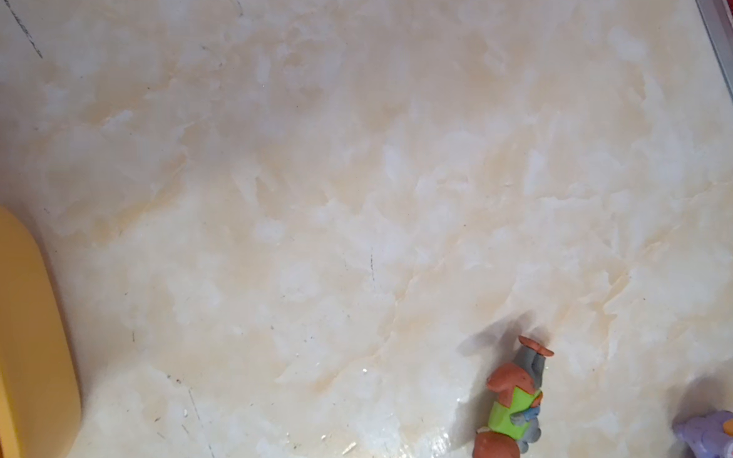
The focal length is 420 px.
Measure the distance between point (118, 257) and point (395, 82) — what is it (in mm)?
179

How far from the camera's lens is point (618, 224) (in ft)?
0.846

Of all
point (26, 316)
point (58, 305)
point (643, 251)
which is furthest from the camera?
point (643, 251)

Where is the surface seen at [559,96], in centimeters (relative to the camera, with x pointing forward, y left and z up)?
(25.7, -11.6, 7.3)

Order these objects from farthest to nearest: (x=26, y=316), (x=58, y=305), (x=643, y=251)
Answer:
(x=643, y=251), (x=58, y=305), (x=26, y=316)

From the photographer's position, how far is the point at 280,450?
23.4cm

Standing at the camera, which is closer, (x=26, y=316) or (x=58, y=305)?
(x=26, y=316)

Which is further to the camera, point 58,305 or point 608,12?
point 608,12

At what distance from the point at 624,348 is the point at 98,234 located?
0.315m

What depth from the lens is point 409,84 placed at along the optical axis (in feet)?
0.818

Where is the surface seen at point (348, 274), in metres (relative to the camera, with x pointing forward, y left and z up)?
(0.242, 0.010, -0.026)

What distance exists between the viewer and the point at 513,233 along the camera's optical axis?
25.1 cm

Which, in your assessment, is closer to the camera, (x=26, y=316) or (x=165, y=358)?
(x=26, y=316)

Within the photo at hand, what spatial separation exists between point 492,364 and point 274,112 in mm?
187

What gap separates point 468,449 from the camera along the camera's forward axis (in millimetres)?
244

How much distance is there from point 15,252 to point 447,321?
0.743 ft

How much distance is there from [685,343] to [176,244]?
1.032 feet

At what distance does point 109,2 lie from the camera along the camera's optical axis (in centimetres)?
23.7

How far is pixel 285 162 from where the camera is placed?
241 mm

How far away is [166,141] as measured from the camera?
236mm

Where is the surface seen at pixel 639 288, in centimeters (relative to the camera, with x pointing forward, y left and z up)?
(25.7, -17.0, -3.5)

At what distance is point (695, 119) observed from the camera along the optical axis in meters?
0.265

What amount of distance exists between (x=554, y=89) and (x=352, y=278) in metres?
0.159
